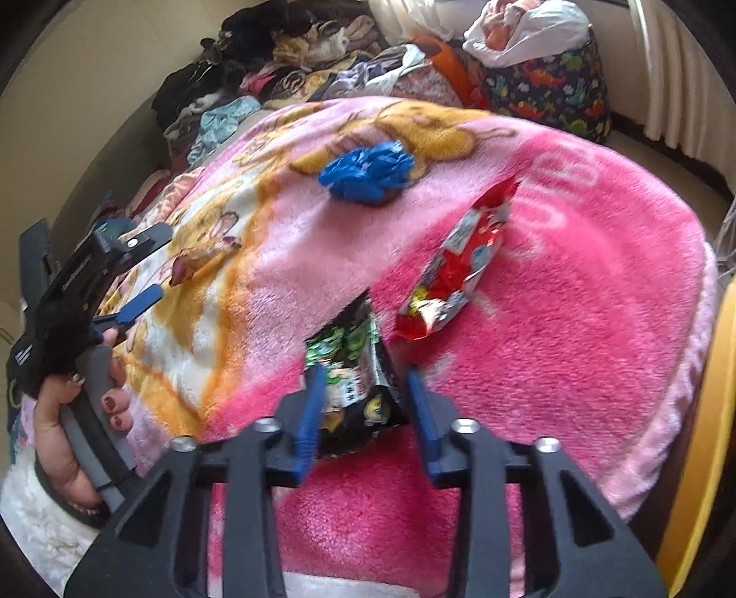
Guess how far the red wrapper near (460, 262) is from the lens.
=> Looks like 13.1 cm.
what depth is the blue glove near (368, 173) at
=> That's 19.1 cm.
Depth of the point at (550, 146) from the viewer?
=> It's roughly 15.8 cm from the lens.
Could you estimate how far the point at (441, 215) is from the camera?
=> Roughly 17.1 cm from the viewpoint.
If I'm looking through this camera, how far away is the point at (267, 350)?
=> About 17.2 cm.
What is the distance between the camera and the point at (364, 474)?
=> That's 10.5 cm.
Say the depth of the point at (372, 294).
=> The camera is 16.0 cm from the point at (372, 294).
